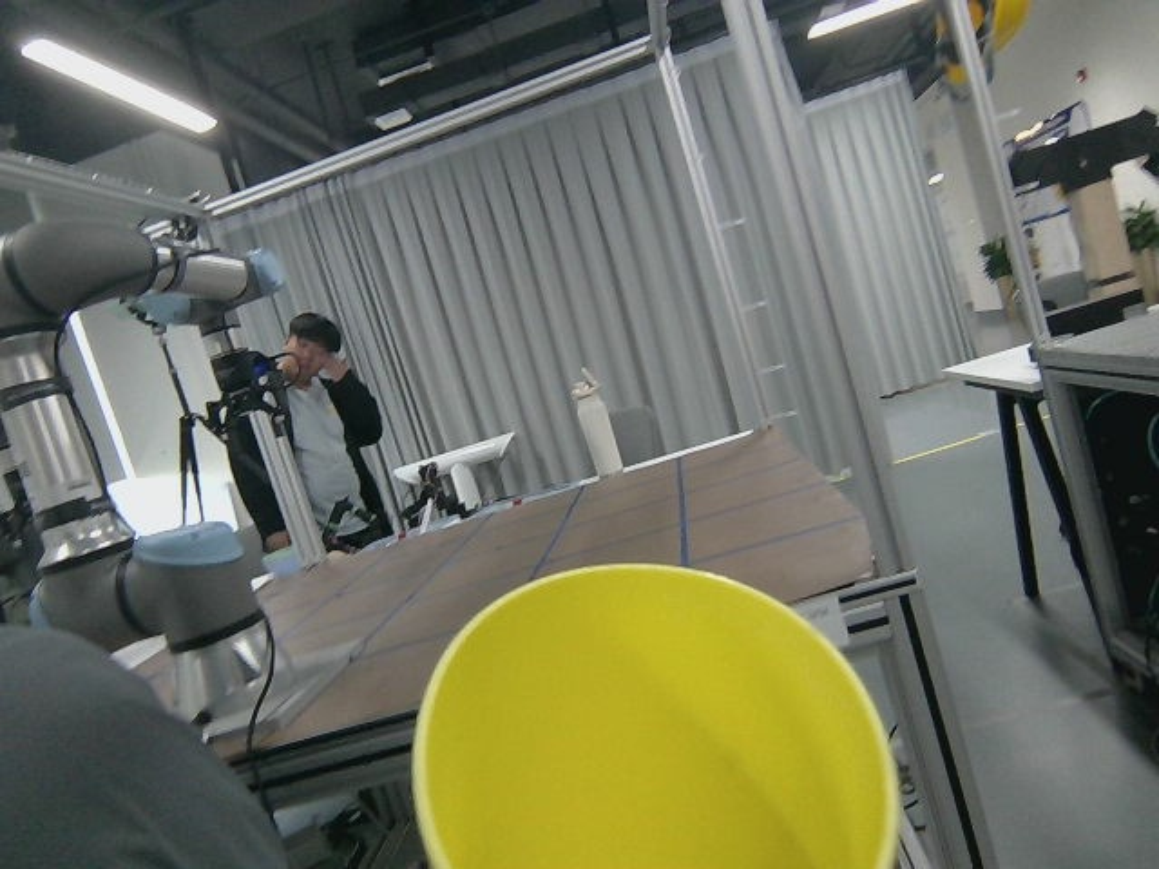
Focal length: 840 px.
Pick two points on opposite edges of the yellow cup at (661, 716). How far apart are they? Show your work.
Physical size ≈ 7.6 cm
Edge pixels: (419, 716), (877, 716)
Apparent size = 877 - 419 = 458 px
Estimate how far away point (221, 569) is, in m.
1.075
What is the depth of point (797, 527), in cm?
110.5
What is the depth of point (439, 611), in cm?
128.8
